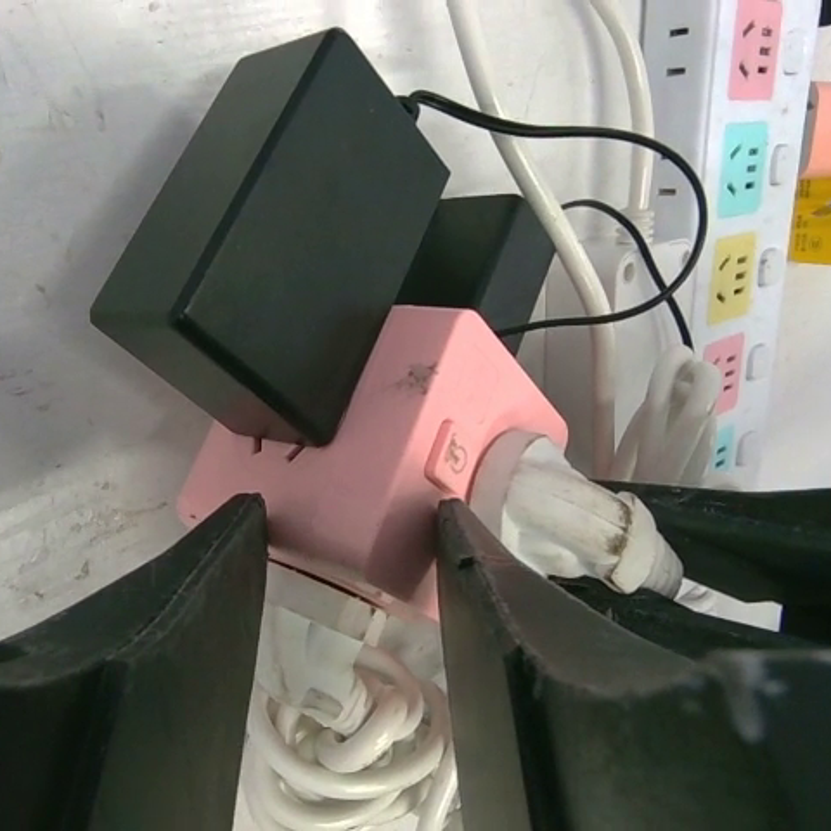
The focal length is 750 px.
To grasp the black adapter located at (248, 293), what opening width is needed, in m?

0.052 m

